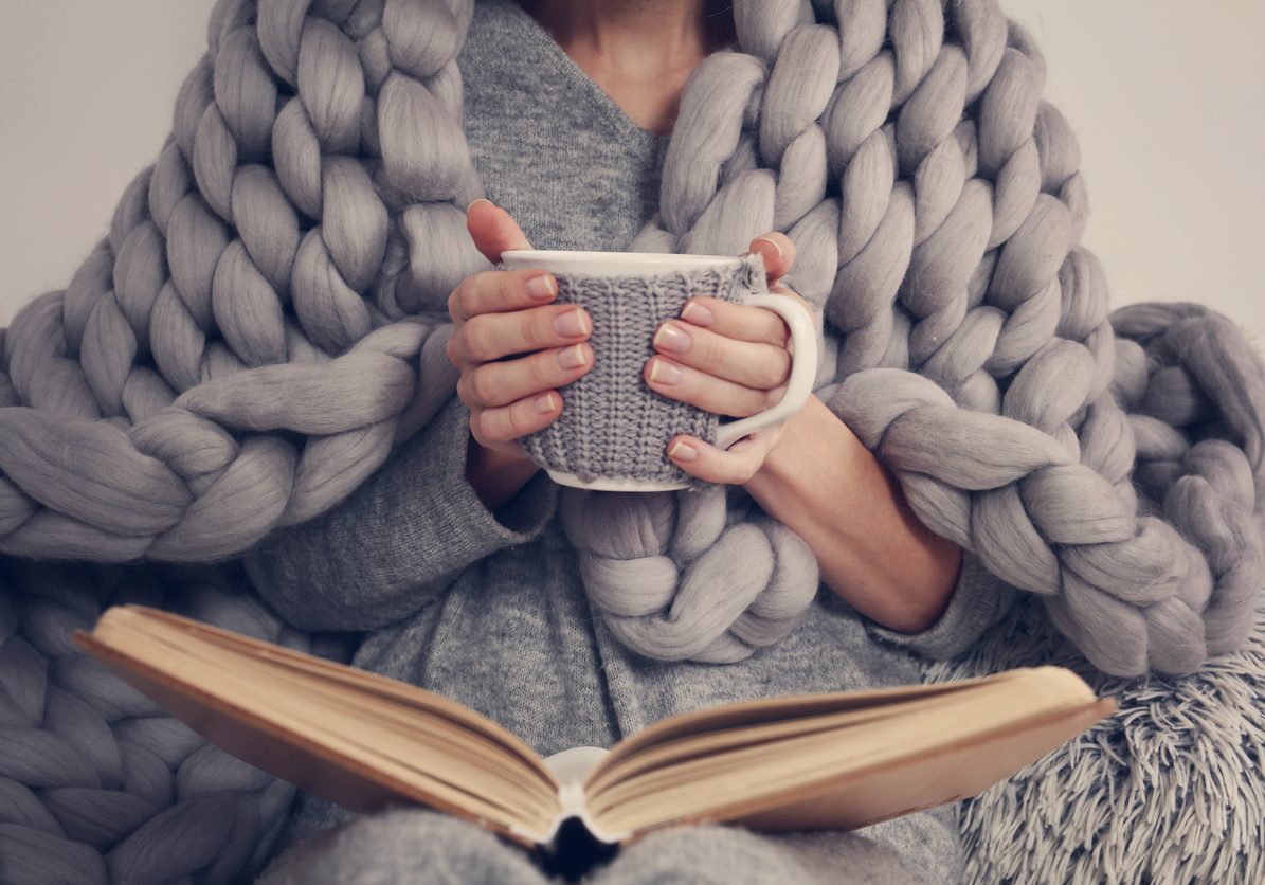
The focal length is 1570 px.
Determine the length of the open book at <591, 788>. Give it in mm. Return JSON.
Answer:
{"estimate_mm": 302}
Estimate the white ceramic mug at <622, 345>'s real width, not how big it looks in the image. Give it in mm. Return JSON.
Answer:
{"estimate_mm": 108}
